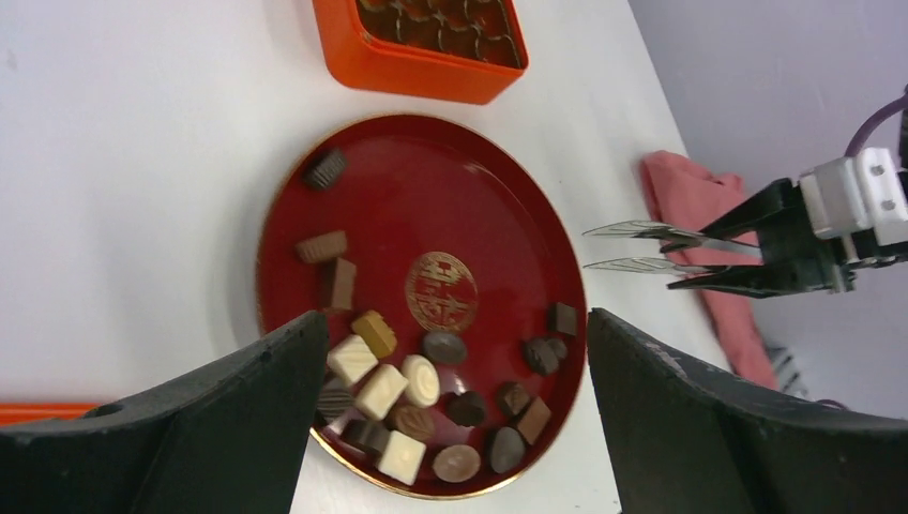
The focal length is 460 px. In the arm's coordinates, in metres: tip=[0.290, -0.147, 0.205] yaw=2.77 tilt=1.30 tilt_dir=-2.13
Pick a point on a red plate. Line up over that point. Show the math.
Red plate: pixel (433, 200)
Where the gripper would land: (297, 376)
Error right in the image ≈ 0.098 m
Error up in the image ≈ 0.154 m
Image right, in the arm's axes = (cos(yaw), sin(yaw)) = (cos(2.77), sin(2.77)) = (-0.932, 0.363)
Image up, in the arm's axes = (-sin(yaw), cos(yaw)) = (-0.363, -0.932)
Move = error right × image right + error up × image up = 0.098 × (-0.932, 0.363) + 0.154 × (-0.363, -0.932) = (-0.147, -0.108) m
New position = tip + move = (0.290, -0.147) + (-0.147, -0.108) = (0.143, -0.255) m
Length of the move = √((-0.147)² + (-0.108)²) = 0.182 m
Lined up before moving (within 0.02 m)? 0.182 ≥ 0.02, so no
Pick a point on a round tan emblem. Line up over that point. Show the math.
Round tan emblem: pixel (442, 293)
Where the gripper would land: (297, 376)
Error right in the image ≈ 0.109 m
Error up in the image ≈ 0.073 m
Image right, in the arm's axes = (cos(yaw), sin(yaw)) = (cos(2.77), sin(2.77)) = (-0.932, 0.363)
Image up, in the arm's axes = (-sin(yaw), cos(yaw)) = (-0.363, -0.932)
Move = error right × image right + error up × image up = 0.109 × (-0.932, 0.363) + 0.073 × (-0.363, -0.932) = (-0.128, -0.028) m
New position = tip + move = (0.290, -0.147) + (-0.128, -0.028) = (0.162, -0.175) m
Length of the move = √((-0.128)² + (-0.028)²) = 0.131 m
Lined up before moving (within 0.02 m)? 0.131 ≥ 0.02, so no
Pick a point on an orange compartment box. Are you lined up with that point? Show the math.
Orange compartment box: pixel (373, 63)
Where the gripper would land: (297, 376)
Error right in the image ≈ 0.020 m
Error up in the image ≈ 0.237 m
Image right, in the arm's axes = (cos(yaw), sin(yaw)) = (cos(2.77), sin(2.77)) = (-0.932, 0.363)
Image up, in the arm's axes = (-sin(yaw), cos(yaw)) = (-0.363, -0.932)
Move = error right × image right + error up × image up = 0.020 × (-0.932, 0.363) + 0.237 × (-0.363, -0.932) = (-0.105, -0.214) m
New position = tip + move = (0.290, -0.147) + (-0.105, -0.214) = (0.185, -0.361) m
Length of the move = √((-0.105)² + (-0.214)²) = 0.238 m
Lined up (within 0.02 m)? 0.238 ≥ 0.02, so no
